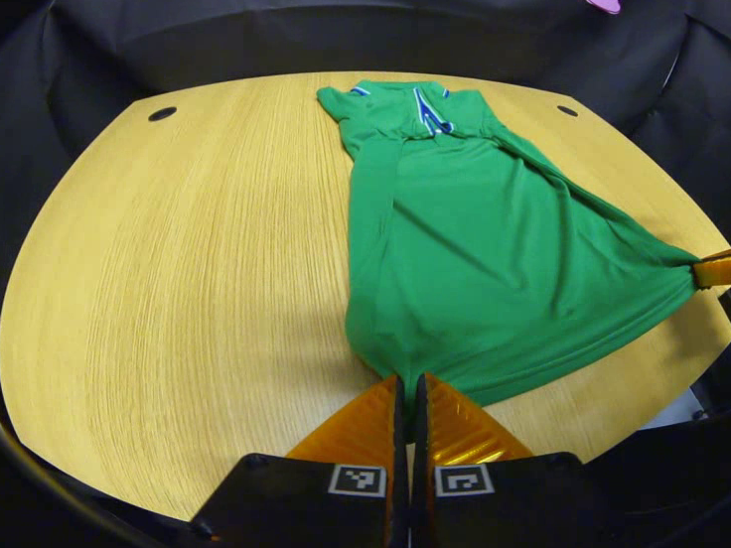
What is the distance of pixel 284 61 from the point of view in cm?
46.6

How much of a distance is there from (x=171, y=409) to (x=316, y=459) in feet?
0.473

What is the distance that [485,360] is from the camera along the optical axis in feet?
0.617

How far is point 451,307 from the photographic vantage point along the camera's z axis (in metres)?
0.214

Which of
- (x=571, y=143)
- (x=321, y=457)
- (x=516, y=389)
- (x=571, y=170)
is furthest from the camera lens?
(x=571, y=143)

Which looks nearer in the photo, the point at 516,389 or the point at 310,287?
the point at 516,389

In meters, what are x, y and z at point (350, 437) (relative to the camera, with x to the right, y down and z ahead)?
(-0.008, 0.064, 0.097)

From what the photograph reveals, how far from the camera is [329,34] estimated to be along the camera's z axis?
424mm

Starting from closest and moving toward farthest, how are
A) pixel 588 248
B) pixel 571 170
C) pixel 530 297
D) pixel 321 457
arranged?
pixel 321 457 → pixel 530 297 → pixel 588 248 → pixel 571 170

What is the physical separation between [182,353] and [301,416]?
9.5 cm

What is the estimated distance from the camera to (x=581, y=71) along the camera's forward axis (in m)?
0.486

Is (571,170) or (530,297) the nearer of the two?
(530,297)

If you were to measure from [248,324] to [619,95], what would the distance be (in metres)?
1.032

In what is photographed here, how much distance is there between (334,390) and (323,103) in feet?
1.356

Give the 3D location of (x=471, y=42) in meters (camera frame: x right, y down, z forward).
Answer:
(0.193, -0.540, 0.458)

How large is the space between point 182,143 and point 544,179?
466 mm

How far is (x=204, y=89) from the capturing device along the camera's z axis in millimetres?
456

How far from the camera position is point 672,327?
0.664 feet

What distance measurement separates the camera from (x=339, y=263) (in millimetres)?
239

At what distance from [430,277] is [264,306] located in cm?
12.2

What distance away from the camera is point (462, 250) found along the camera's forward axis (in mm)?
244

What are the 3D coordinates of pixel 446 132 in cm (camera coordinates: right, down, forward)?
(9.6, -20.2, 35.2)
